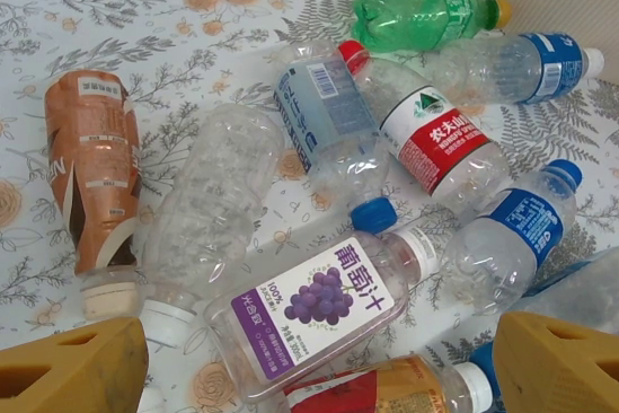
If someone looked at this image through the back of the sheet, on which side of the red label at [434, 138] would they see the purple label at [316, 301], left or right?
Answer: right
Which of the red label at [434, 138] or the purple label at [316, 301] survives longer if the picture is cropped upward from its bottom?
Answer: the red label
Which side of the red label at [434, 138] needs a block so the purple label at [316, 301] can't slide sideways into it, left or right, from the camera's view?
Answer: left
